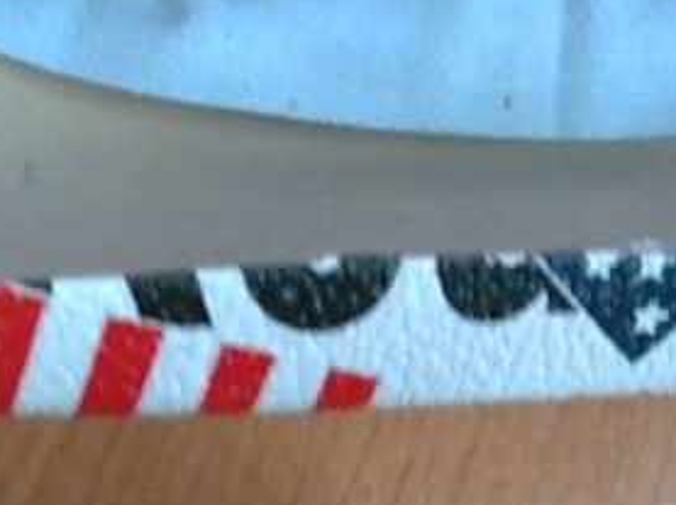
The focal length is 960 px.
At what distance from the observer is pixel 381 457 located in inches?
4.26

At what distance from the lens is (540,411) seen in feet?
0.373

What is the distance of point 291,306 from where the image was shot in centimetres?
6.2

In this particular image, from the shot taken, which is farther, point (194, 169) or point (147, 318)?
point (194, 169)

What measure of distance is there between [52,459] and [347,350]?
2.00 inches

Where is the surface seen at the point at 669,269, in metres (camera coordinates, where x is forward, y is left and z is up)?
(0.068, -0.023, -0.001)

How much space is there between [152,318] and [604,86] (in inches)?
2.63

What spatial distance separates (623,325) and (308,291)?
23mm

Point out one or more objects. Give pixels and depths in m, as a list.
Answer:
- light blue cloth (542, 25): 0.107 m

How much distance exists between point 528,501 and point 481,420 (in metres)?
0.011

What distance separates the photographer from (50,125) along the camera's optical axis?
98 millimetres

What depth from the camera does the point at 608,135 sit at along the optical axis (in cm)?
10.8

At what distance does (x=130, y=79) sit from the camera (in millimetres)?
102

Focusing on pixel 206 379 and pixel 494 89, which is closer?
pixel 206 379

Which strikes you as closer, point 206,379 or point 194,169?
point 206,379

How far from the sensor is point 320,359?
0.209 feet

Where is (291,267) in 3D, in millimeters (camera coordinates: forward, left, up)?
(62, 3, -1)

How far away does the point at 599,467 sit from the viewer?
113mm
